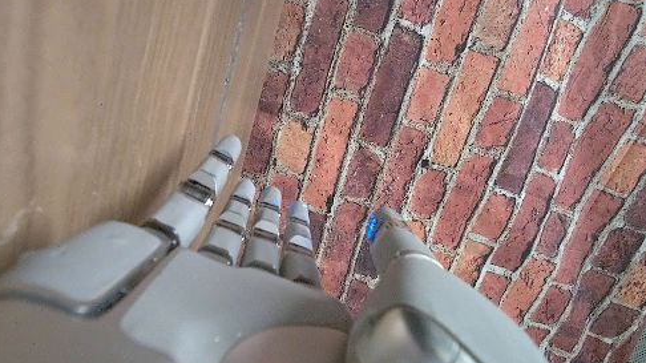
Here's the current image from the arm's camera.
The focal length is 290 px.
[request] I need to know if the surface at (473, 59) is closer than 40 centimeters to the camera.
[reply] Nope.
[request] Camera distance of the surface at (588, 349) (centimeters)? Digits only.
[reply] 73.4
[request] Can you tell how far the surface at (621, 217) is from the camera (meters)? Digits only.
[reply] 0.664
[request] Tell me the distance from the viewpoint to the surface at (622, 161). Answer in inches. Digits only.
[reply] 25.2
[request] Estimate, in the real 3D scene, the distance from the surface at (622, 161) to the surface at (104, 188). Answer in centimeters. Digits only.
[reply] 84.0
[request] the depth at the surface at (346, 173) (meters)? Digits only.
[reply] 0.579
